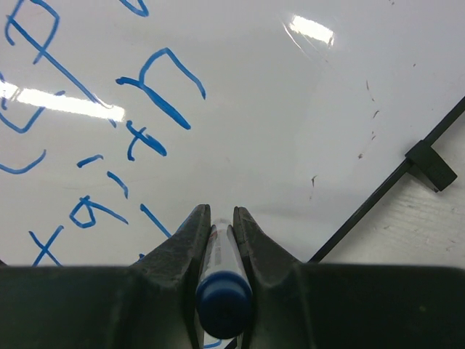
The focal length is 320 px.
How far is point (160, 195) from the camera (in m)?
0.213
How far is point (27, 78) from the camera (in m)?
0.210
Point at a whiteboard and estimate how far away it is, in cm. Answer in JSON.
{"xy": [285, 94], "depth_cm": 19.1}
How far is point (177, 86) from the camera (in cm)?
19.8
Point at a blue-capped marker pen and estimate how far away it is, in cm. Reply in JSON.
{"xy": [222, 290], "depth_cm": 6.6}
